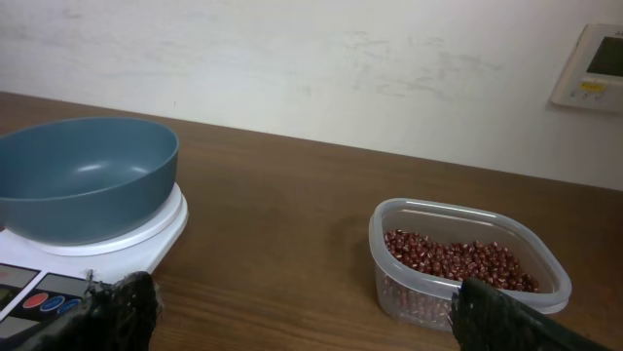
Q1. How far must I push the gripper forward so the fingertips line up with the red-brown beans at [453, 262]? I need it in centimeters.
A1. 17.0

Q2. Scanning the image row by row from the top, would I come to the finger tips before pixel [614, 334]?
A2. Yes.

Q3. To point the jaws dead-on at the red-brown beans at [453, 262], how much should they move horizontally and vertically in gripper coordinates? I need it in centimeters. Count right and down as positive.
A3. (13.8, 13.1)

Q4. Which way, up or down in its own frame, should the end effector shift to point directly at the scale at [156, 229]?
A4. down

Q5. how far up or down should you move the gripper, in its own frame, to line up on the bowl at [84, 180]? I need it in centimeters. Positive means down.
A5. 8.1

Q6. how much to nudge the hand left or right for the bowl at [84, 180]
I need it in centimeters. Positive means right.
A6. -25.4

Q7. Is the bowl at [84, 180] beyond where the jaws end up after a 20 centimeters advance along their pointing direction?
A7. Yes.

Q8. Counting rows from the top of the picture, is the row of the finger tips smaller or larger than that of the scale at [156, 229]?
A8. Larger.

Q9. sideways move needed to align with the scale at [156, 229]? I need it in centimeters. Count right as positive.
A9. -15.1

